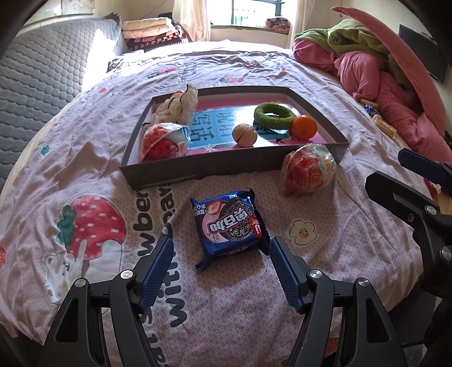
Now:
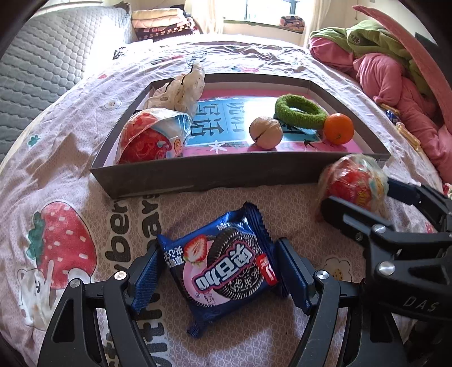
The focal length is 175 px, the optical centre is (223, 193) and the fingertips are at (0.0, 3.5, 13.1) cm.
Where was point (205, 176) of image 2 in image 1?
[203, 167]
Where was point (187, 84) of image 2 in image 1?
[184, 101]
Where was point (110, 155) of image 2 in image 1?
[131, 157]
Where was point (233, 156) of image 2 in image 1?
[221, 153]
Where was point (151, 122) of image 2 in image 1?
[165, 133]
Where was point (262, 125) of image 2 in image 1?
[241, 130]
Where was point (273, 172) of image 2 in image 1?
[249, 162]
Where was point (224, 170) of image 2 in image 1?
[215, 162]
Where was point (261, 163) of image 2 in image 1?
[240, 156]
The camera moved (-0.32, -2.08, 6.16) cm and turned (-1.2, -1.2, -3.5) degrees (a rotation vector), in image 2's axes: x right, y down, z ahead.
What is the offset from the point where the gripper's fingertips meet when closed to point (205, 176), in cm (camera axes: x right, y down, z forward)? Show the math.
In image 1: (203, 167)
Lens distortion: small
With the camera's turn undone = (203, 167) rotated by (1.2, 1.2, 3.5) degrees = (208, 162)
Shift in y = 162 - 176 = -14 px
Pixels from centre = 162 - 193 = -31 px
Depth = (focal length * move down - pixels from centre * move ahead) / shift = (175 * (-2.08) - (-31) * 6.16) / (-14) = (-364 - (-190.96)) / (-14) = -173.04 / (-14) = 12.4 cm
Right of the camera = (x - centre x) * depth / focal length = (205 - 223) * 12.4 / 175 = -1.3 cm
Down from the camera = (y - centre y) * depth / focal length = (176 - 193) * 12.4 / 175 = -1.2 cm
From the fingertips = (right, down, depth) - fingertips = (-1.3, -1.2, 12.4) - (0.0, 3.5, 13.1) = (-1.3, -4.7, -0.7) cm
Is that point where the fingertips would close? no
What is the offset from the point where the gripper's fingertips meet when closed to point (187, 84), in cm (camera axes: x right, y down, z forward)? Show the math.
In image 1: (184, 101)
Lens distortion: too large to triangulate
Estimated depth ≈ 17.4 cm
Right of the camera ≈ -4.2 cm
Down from the camera ≈ -12.9 cm
From the fingertips = (right, down, depth) - fingertips = (-4.2, -12.9, 17.4) - (0.0, 3.5, 13.1) = (-4.2, -16.4, 4.3) cm
Is that point where the fingertips would close? no
